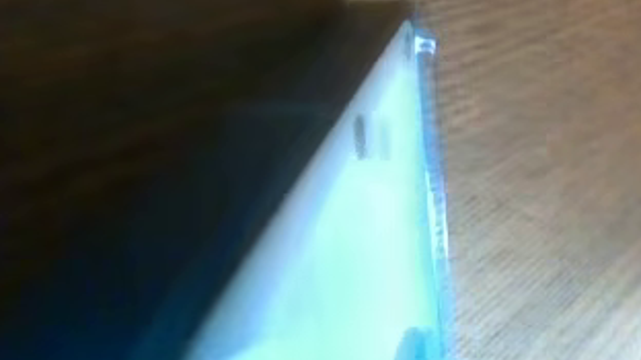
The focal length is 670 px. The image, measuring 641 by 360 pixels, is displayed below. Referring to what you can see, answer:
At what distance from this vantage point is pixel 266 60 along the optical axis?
0.260 ft

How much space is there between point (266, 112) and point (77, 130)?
0.78 inches

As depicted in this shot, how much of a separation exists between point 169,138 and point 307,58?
2.0 centimetres

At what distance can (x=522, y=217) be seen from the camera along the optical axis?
13.0 centimetres

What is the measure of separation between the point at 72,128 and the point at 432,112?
0.055m

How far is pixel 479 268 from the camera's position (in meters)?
0.121

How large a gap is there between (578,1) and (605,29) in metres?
0.016

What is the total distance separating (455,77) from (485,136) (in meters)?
0.015

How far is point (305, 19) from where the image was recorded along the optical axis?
0.272 ft

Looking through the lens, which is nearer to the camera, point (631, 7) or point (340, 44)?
point (340, 44)

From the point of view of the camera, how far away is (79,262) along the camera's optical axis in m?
0.066

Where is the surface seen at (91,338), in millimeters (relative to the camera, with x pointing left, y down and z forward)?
(21, 15, 63)

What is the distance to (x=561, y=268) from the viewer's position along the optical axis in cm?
14.9

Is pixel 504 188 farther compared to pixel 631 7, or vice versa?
pixel 631 7

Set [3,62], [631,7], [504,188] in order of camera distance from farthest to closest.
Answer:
[631,7]
[504,188]
[3,62]

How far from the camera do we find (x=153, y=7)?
0.069 metres

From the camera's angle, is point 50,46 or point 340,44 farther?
point 340,44

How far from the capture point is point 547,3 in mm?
124

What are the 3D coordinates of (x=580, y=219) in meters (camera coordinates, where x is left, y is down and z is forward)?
(-0.062, 0.009, 0.151)

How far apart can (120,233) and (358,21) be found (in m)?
0.041

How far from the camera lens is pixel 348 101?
0.239 ft

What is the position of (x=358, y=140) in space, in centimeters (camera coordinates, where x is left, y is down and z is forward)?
(-0.4, -0.4, 7.3)

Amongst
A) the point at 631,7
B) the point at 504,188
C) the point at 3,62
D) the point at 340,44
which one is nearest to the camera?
the point at 3,62
